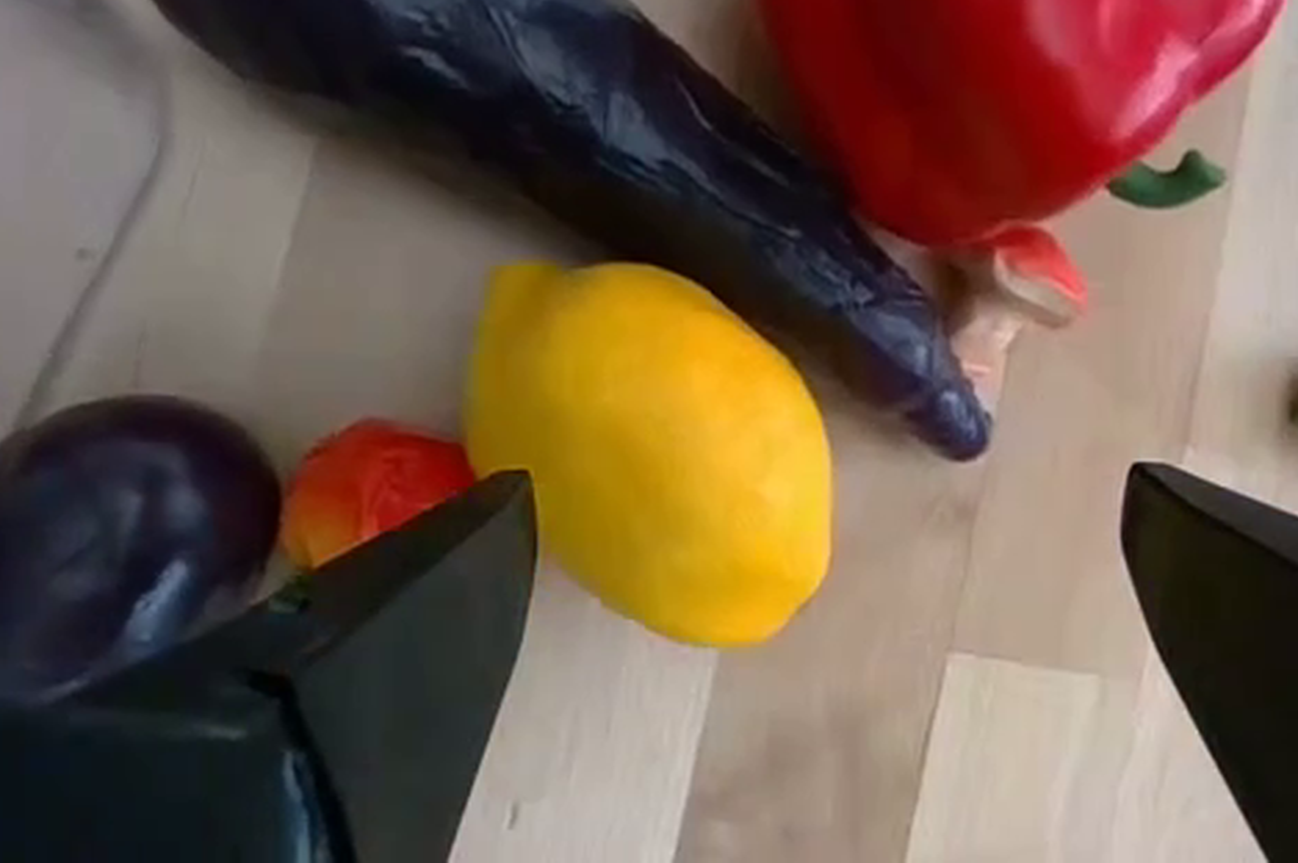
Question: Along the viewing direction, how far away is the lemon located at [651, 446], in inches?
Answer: 5.1in

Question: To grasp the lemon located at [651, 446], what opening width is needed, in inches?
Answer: 1.8in

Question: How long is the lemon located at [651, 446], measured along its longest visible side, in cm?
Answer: 7.0cm

